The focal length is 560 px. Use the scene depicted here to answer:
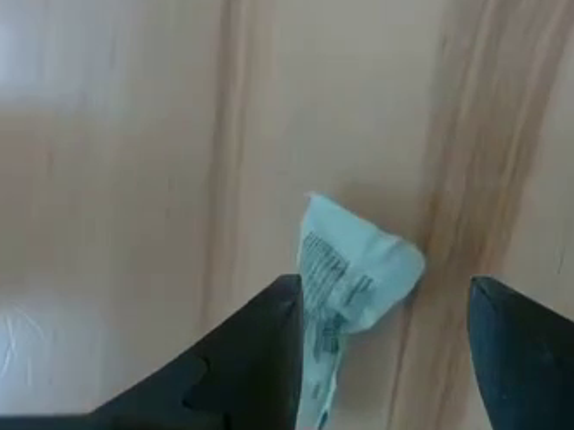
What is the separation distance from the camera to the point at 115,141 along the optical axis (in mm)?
163

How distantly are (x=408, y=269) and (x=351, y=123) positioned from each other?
0.127ft

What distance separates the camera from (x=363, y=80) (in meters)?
0.14

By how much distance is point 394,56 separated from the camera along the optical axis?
13.3 cm

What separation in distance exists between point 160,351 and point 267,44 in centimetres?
9.1

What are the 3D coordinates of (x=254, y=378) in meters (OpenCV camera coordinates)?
(-0.004, 0.020, 0.068)

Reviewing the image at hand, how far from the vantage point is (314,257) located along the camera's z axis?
0.448 ft

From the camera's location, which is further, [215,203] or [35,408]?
[35,408]

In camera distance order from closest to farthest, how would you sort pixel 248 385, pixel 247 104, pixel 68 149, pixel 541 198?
pixel 248 385 → pixel 541 198 → pixel 247 104 → pixel 68 149

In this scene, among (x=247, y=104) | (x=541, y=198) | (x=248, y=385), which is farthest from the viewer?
(x=247, y=104)

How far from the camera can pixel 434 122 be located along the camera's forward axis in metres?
0.13

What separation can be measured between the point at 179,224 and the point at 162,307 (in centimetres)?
2.5

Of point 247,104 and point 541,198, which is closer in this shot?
point 541,198

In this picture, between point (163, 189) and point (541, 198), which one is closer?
point (541, 198)

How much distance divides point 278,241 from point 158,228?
36 millimetres

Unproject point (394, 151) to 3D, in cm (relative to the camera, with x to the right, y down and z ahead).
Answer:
(2.7, -1.6, 13.6)

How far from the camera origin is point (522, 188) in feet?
0.41

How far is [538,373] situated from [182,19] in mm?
124

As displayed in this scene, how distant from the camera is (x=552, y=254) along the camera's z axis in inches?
4.94

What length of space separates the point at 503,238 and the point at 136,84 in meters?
0.11

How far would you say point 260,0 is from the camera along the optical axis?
0.14 metres

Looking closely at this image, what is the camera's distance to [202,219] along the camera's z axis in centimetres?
15.6

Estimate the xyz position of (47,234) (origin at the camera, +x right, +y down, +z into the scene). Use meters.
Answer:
(-0.071, 0.006, 0.174)
